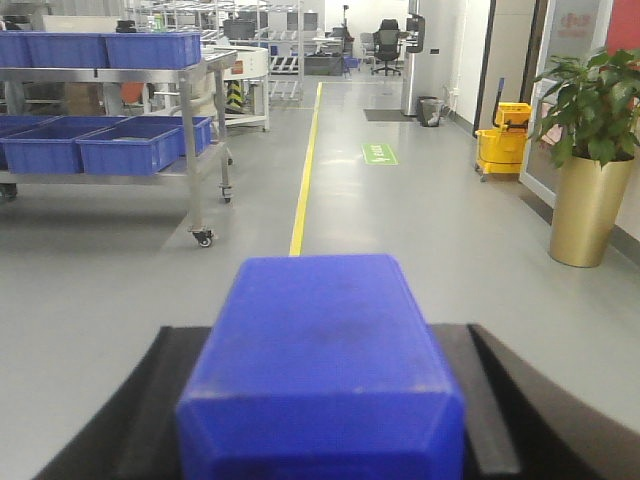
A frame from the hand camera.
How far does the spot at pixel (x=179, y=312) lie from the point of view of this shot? The depth is 1.94 m.
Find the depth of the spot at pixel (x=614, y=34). About 2.34 m from the camera.
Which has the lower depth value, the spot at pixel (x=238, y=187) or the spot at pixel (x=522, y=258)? Going with the spot at pixel (x=522, y=258).
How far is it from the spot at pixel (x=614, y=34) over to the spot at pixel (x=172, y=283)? Somewhere around 2.31 m.
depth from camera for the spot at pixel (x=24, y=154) Somewhere near 2.30 m.
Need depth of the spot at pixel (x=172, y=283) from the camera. It's 2.14 m away.
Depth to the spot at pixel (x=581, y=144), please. Looks like 2.20 m.
